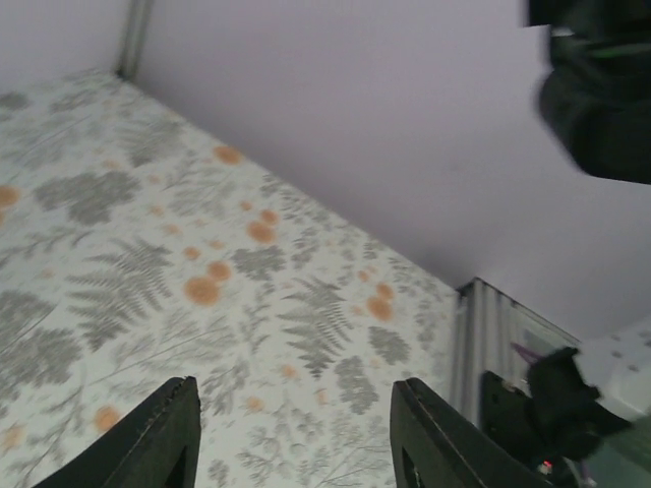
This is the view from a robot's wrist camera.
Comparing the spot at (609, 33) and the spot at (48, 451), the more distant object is the spot at (48, 451).
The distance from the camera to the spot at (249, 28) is 67.9 cm.
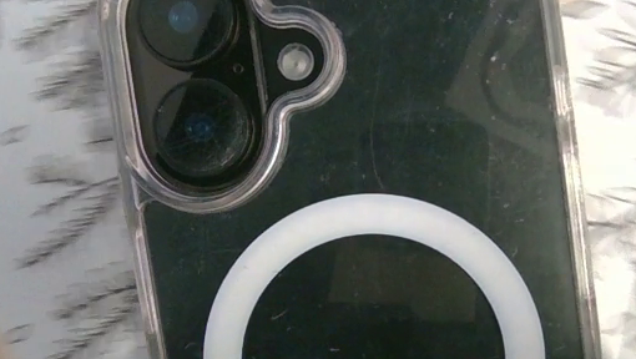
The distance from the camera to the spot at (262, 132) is 8.9 cm.
